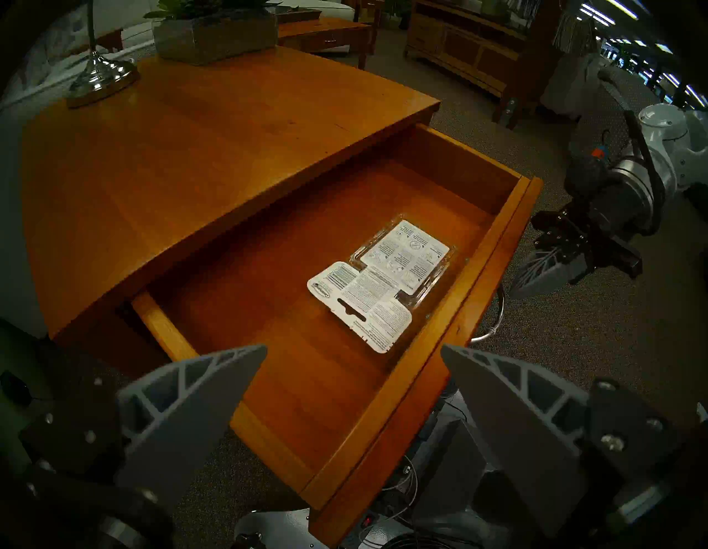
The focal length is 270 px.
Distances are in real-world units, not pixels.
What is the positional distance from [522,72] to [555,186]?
940 mm

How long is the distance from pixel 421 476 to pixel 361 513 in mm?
503

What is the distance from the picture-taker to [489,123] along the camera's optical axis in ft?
6.195

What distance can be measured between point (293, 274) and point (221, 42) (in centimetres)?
48.6

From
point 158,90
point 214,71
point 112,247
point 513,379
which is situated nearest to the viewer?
point 513,379

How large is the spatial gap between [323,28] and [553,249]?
1.898 m

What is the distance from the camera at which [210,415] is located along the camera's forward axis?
7.5 centimetres

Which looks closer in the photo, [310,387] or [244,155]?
[310,387]

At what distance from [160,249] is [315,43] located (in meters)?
1.793

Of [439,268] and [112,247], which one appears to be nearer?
[112,247]

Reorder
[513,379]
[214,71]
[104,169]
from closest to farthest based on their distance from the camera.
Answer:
1. [513,379]
2. [104,169]
3. [214,71]

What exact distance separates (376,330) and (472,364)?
0.526 feet

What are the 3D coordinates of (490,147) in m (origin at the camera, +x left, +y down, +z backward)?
(-0.897, -0.840, -1.648)

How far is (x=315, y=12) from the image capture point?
5.093 ft

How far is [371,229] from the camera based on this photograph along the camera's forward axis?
0.362 metres

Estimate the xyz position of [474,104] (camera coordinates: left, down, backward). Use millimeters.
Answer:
(-1032, -1448, -2081)

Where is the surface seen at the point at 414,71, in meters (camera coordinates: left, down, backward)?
(-0.603, -1.989, -2.385)

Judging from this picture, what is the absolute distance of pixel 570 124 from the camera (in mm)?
2323

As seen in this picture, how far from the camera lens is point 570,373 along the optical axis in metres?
0.821

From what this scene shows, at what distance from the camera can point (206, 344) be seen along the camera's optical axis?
24.4 cm

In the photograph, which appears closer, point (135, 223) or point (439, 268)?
point (135, 223)

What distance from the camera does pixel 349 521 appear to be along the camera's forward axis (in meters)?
0.125

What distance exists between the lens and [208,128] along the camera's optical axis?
0.924 ft
